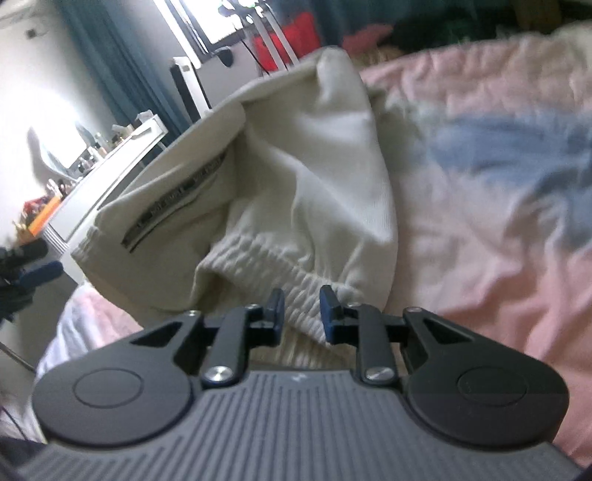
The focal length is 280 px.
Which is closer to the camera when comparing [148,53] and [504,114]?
[504,114]

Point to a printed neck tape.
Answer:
(178, 196)

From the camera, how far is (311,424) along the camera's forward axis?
0.042m

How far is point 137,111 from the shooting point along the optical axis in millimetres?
1582

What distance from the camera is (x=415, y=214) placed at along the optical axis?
0.230 metres

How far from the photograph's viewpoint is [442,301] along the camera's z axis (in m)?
0.165

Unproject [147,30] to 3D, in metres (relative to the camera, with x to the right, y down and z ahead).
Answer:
(-1.049, -1.370, 1.271)

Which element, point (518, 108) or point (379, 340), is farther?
point (518, 108)

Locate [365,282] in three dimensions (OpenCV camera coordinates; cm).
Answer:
(4.1, 3.2, 16.6)

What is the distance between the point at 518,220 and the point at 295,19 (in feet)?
4.075

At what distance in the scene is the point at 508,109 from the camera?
277 mm

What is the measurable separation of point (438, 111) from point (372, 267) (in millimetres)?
304

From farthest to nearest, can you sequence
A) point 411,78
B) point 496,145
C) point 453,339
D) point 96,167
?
1. point 96,167
2. point 411,78
3. point 496,145
4. point 453,339

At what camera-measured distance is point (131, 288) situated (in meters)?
0.198

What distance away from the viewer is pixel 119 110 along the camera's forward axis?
5.100ft

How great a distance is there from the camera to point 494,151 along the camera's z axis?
235 mm

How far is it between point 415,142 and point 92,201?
54.21 inches

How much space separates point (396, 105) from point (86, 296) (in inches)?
24.20
